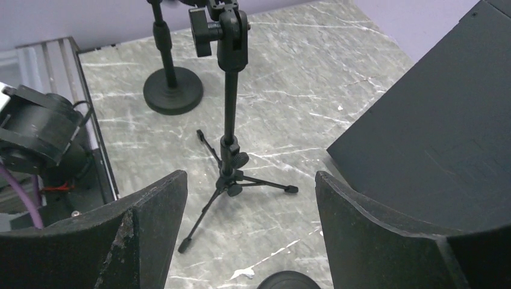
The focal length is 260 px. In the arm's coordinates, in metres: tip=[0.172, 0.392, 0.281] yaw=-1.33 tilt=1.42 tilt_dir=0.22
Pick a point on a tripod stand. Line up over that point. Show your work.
Tripod stand: at (228, 30)
Going straight down, the gripper lands at: (236, 252)
Offset right in the image ≈ -0.019 m
Offset up in the image ≈ 0.083 m
Image right, in the arm's axes = (cos(yaw), sin(yaw)) = (cos(-1.33), sin(-1.33)) = (0.238, -0.971)
Image up, in the arm's axes = (-sin(yaw), cos(yaw)) = (0.971, 0.238)
Move = offset right × image right + offset up × image up = -0.019 × (0.238, -0.971) + 0.083 × (0.971, 0.238) = (0.076, 0.038) m
Goal = tip + move = (0.172, 0.392) + (0.076, 0.038) = (0.248, 0.430) m
Distance to move = √(0.076² + 0.038²) = 0.085 m
Lined up already (within 0.02 m)? 0.085 ≥ 0.02, so no
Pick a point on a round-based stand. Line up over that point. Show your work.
Round-based stand: at (171, 100)
Going straight down, the gripper lands at: (236, 252)
Offset right in the image ≈ -0.131 m
Offset up in the image ≈ 0.250 m
Image right, in the arm's axes = (cos(yaw), sin(yaw)) = (cos(-1.33), sin(-1.33)) = (0.238, -0.971)
Image up, in the arm's axes = (-sin(yaw), cos(yaw)) = (0.971, 0.238)
Move = offset right × image right + offset up × image up = -0.131 × (0.238, -0.971) + 0.250 × (0.971, 0.238) = (0.212, 0.187) m
Goal = tip + move = (0.172, 0.392) + (0.212, 0.187) = (0.384, 0.579) m
Distance to move = √(0.212² + 0.187²) = 0.283 m
Lined up already (within 0.02 m)? 0.283 ≥ 0.02, so no
